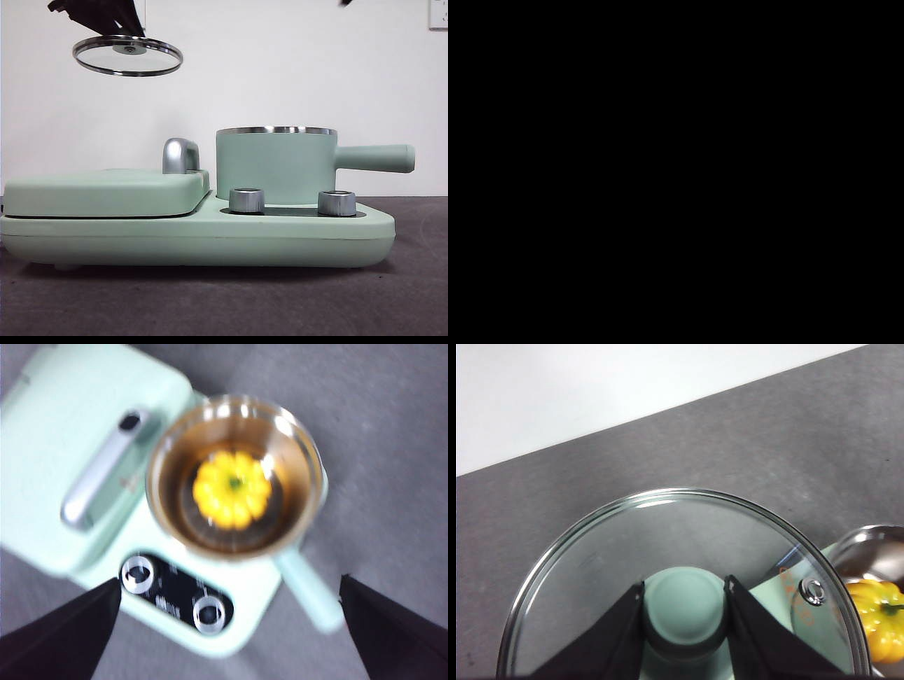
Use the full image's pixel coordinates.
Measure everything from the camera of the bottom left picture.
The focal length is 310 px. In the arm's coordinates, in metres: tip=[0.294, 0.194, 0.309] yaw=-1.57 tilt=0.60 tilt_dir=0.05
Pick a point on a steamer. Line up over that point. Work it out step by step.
Steamer: at (185, 515)
Where the gripper would land: (235, 585)
Gap right in the picture ~ -0.049 m
Gap up in the picture ~ 0.067 m
Picture right, in the arm's axes = (cos(yaw), sin(yaw)) = (cos(-1.57), sin(-1.57)) = (0.001, -1.000)
Picture up, in the arm's axes = (-sin(yaw), cos(yaw)) = (1.000, 0.001)
Move = gap right * picture right + gap up * picture up = -0.049 * (0.001, -1.000) + 0.067 * (1.000, 0.001) = (0.067, 0.049) m
Target = tip + move = (0.294, 0.194) + (0.067, 0.049) = (0.361, 0.243) m
Distance to move = sqrt(0.067**2 + 0.049**2) = 0.083 m
Lined up before the move (within 0.02 m)? 0.083 >= 0.02, so no
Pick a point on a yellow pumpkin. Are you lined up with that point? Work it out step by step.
Yellow pumpkin: at (232, 487)
Where the gripper would land: (235, 585)
Gap right in the picture ~ -0.003 m
Gap up in the picture ~ 0.093 m
Picture right, in the arm's axes = (cos(yaw), sin(yaw)) = (cos(-1.57), sin(-1.57)) = (0.001, -1.000)
Picture up, in the arm's axes = (-sin(yaw), cos(yaw)) = (1.000, 0.001)
Move = gap right * picture right + gap up * picture up = -0.003 * (0.001, -1.000) + 0.093 * (1.000, 0.001) = (0.093, 0.003) m
Target = tip + move = (0.294, 0.194) + (0.093, 0.003) = (0.387, 0.197) m
Distance to move = sqrt(0.093**2 + 0.003**2) = 0.093 m
Lined up (within 0.02 m)? 0.093 >= 0.02, so no
